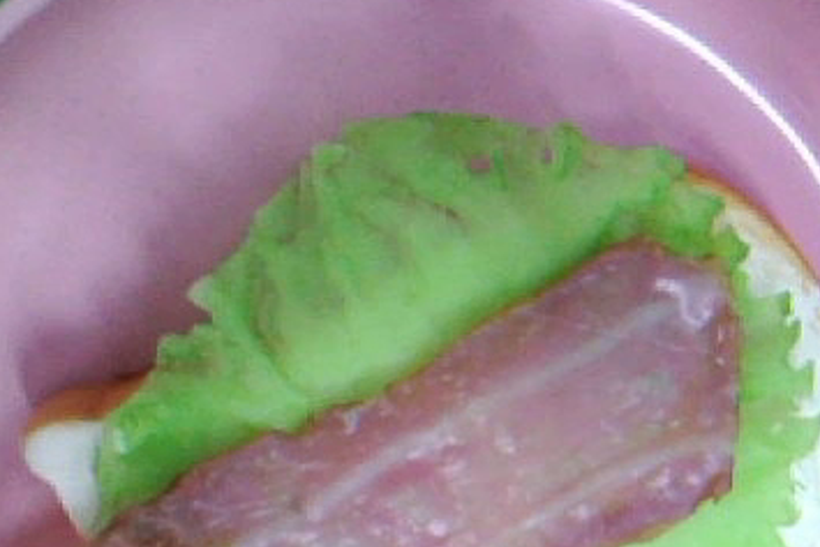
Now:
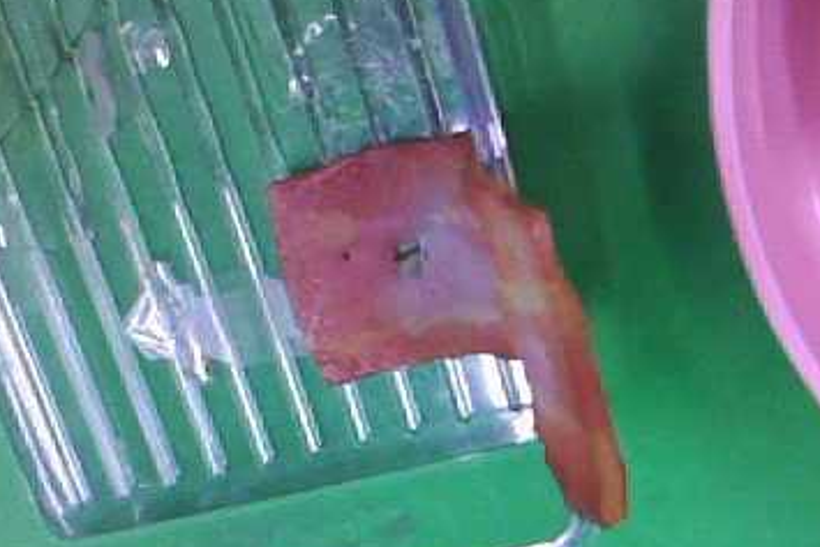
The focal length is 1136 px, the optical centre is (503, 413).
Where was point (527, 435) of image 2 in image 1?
out of view
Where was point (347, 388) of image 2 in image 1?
out of view
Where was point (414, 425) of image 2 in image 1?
out of view
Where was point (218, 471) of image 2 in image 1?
out of view
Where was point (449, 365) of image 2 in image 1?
out of view
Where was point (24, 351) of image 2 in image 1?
out of view
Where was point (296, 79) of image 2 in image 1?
out of view
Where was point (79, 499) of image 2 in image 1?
out of view
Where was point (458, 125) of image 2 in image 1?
out of view
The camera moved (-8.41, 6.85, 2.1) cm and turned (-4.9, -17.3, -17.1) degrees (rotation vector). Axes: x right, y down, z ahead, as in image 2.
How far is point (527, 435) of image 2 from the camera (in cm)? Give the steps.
Match in image 1: out of view, so can't triangulate
Depth ≈ 23.1 cm
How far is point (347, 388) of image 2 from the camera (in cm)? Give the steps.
Match in image 1: out of view, so can't triangulate
Depth ≈ 23.2 cm
